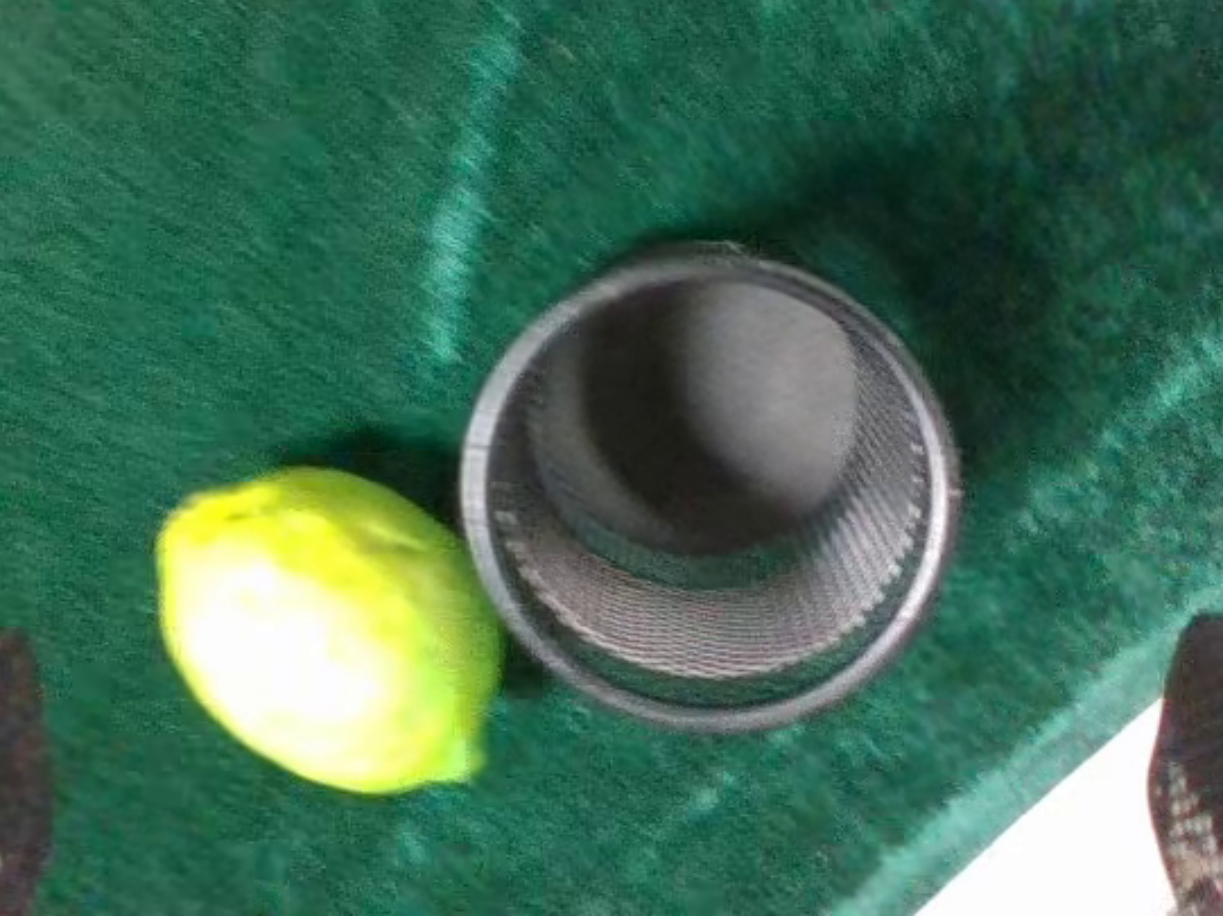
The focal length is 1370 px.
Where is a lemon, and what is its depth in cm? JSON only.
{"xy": [328, 627], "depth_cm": 30.6}
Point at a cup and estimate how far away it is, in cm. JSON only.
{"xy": [706, 487], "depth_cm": 34.2}
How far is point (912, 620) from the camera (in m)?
0.255
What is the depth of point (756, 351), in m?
0.335
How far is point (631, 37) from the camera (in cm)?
32.8
